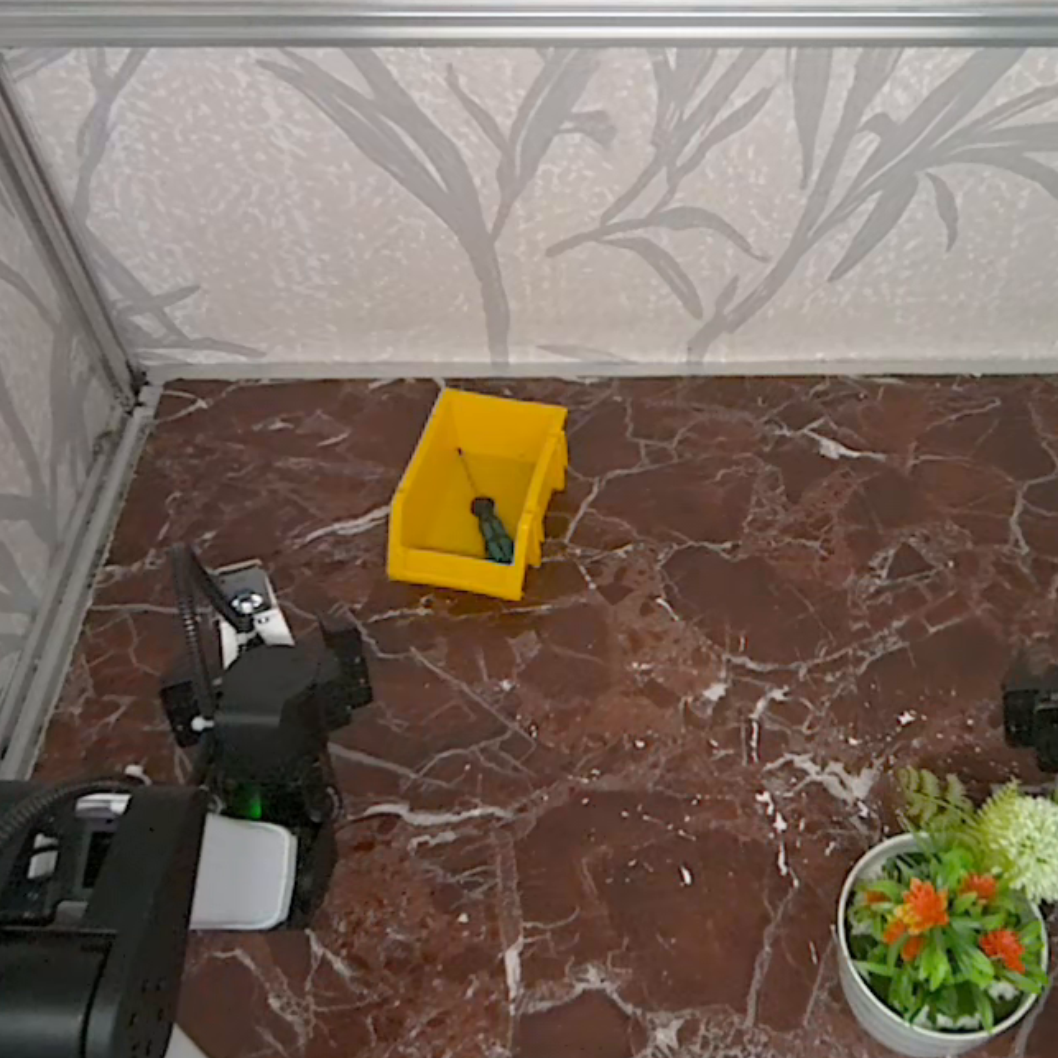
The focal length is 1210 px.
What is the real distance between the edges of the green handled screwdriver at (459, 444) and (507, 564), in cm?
15.2
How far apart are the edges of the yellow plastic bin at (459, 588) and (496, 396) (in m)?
0.184
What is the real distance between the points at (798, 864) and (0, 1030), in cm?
58.4
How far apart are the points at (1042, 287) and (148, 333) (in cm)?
90.6
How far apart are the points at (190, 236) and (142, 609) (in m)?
0.354
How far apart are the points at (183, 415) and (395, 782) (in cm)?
47.4
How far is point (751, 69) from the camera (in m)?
1.028
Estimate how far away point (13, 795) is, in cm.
51.8
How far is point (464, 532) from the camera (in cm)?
110.1
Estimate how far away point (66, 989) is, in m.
0.459
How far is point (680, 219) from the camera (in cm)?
114.5
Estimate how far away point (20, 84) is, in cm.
101.4
